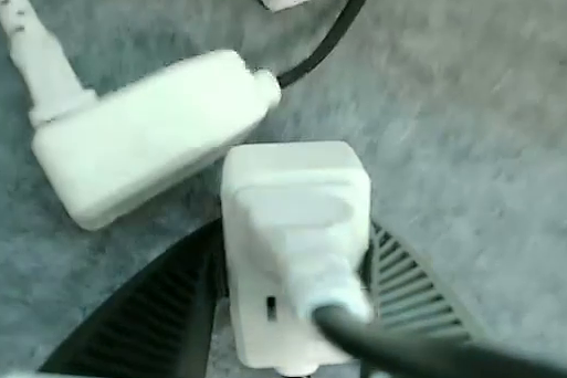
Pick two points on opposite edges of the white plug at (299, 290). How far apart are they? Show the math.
Real size ≈ 5.4 cm
Endpoints: (294, 144), (302, 375)
Size in pixels = √((302 − 294)² + (375 − 144)²) = 231 px
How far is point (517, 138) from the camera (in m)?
0.164
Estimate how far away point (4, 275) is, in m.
0.117
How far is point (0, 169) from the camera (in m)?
0.123
